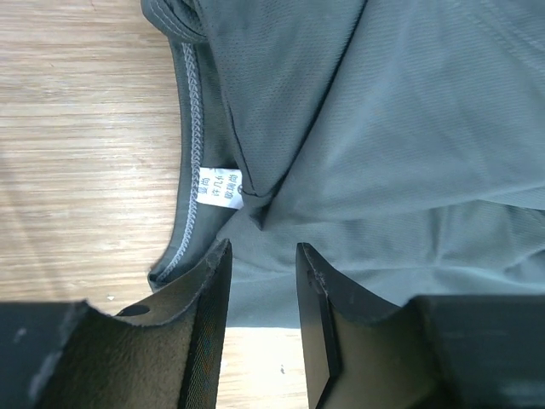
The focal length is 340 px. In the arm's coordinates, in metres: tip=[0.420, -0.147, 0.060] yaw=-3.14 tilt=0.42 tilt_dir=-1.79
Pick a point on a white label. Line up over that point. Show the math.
White label: pixel (220, 185)
Going straight down, the gripper lands at: (262, 224)
Gap right in the image ≈ -0.020 m
Gap up in the image ≈ 0.013 m
Image right, in the arm's axes = (cos(yaw), sin(yaw)) = (cos(-3.14), sin(-3.14)) = (-1.000, -0.002)
Image up, in the arm's axes = (-sin(yaw), cos(yaw)) = (0.002, -1.000)
Move = gap right × image right + gap up × image up = -0.020 × (-1.000, -0.002) + 0.013 × (0.002, -1.000) = (0.020, -0.013) m
Goal = tip + move = (0.420, -0.147) + (0.020, -0.013) = (0.440, -0.160) m
Distance to move = √(0.020² + (-0.013)²) = 0.024 m
Lined up before the move (within 0.02 m)? 0.024 ≥ 0.02, so no
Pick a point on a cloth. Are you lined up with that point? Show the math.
Cloth: pixel (379, 123)
Going straight down, the gripper lands at: (262, 224)
Gap right in the image ≈ 0.053 m
Gap up in the image ≈ 0.050 m
Image right, in the arm's axes = (cos(yaw), sin(yaw)) = (cos(-3.14), sin(-3.14)) = (-1.000, -0.002)
Image up, in the arm's axes = (-sin(yaw), cos(yaw)) = (0.002, -1.000)
Move = gap right × image right + gap up × image up = 0.053 × (-1.000, -0.002) + 0.050 × (0.002, -1.000) = (-0.053, -0.050) m
Goal = tip + move = (0.420, -0.147) + (-0.053, -0.050) = (0.367, -0.197) m
Distance to move = √((-0.053)² + (-0.050)²) = 0.073 m
Lined up (within 0.02 m)? 0.073 ≥ 0.02, so no
